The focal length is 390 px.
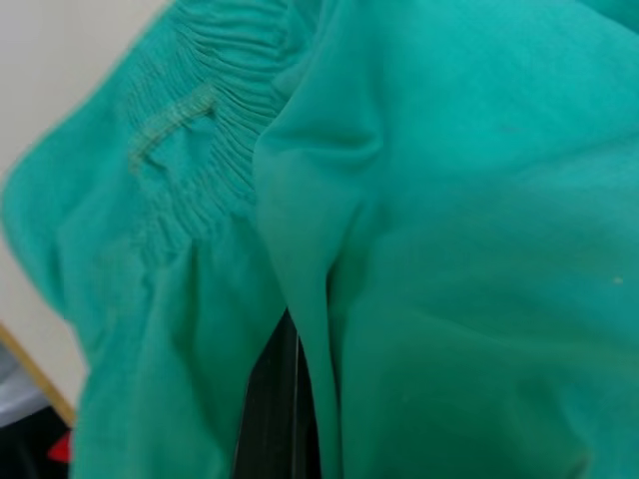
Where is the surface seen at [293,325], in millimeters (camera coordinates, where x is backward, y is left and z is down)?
(-69, 5, 16)

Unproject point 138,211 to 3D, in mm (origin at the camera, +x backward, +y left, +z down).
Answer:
(-119, 55, -8)

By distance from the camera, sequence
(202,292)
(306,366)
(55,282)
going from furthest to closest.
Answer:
1. (55,282)
2. (202,292)
3. (306,366)

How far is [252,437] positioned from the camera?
0.198 feet

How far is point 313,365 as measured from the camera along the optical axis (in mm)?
68

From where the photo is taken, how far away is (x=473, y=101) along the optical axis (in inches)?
3.44

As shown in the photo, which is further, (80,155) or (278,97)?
(80,155)

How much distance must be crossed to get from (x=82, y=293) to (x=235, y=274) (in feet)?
0.212

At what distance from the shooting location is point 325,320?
72mm

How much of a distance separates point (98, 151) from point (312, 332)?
11.2 centimetres

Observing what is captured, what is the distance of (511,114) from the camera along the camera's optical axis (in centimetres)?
8.6

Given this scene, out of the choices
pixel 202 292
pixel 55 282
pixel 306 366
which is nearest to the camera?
pixel 306 366

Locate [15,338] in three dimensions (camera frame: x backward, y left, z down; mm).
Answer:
(-170, 134, 45)

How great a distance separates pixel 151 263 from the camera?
11.0 centimetres

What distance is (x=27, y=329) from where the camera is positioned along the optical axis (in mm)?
169

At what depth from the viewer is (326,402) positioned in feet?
0.222

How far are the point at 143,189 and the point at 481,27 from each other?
0.101 m

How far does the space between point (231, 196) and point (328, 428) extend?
0.203ft

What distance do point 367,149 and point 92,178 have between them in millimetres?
102

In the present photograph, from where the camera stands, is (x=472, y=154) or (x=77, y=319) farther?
(x=77, y=319)

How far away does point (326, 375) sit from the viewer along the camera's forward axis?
68mm

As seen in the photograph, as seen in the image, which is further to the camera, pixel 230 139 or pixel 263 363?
pixel 230 139
